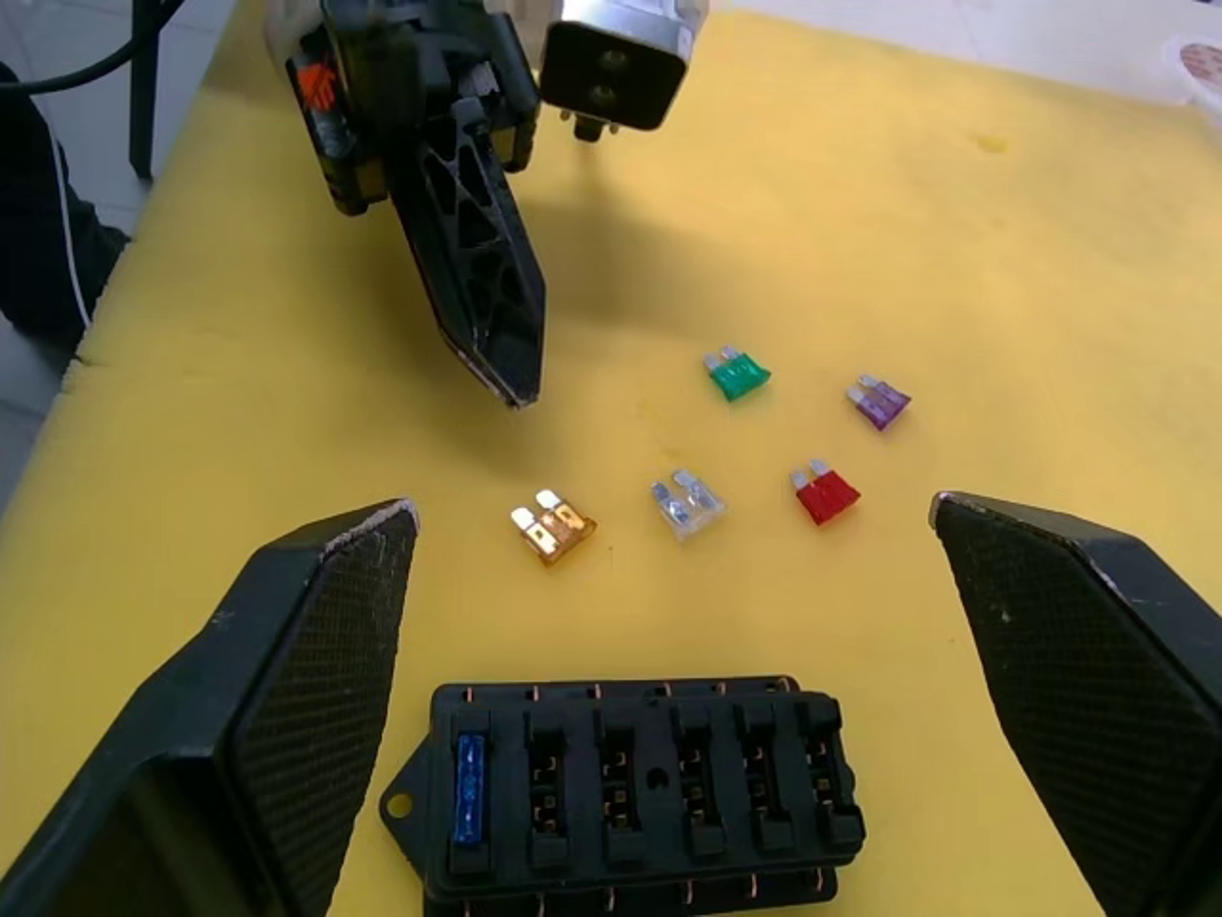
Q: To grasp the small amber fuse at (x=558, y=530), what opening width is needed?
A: 1.7 centimeters.
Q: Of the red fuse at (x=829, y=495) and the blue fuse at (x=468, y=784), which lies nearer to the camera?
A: The blue fuse.
